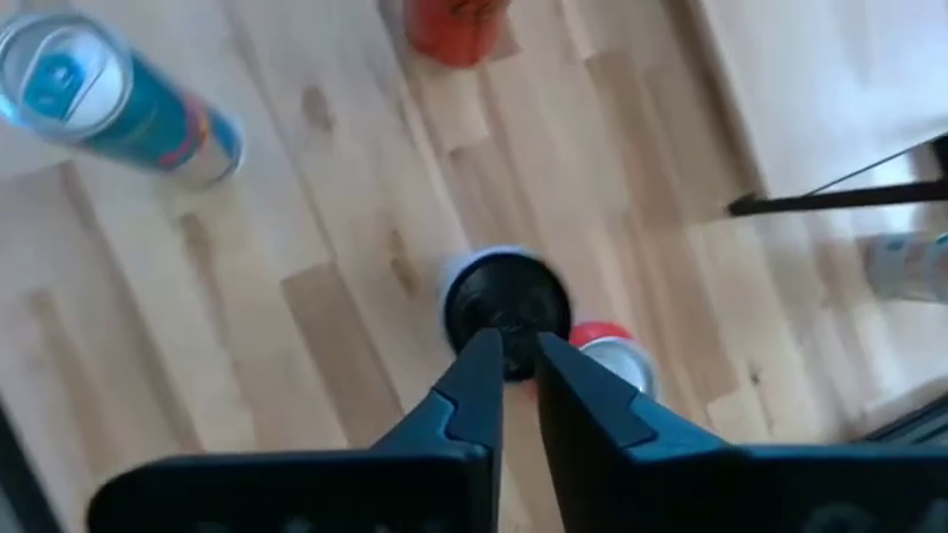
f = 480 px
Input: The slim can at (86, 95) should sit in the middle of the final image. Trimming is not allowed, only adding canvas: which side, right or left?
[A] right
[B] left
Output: B
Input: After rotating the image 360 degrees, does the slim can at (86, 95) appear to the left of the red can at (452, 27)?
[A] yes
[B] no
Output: A
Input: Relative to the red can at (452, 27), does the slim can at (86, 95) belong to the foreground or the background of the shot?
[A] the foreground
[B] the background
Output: A
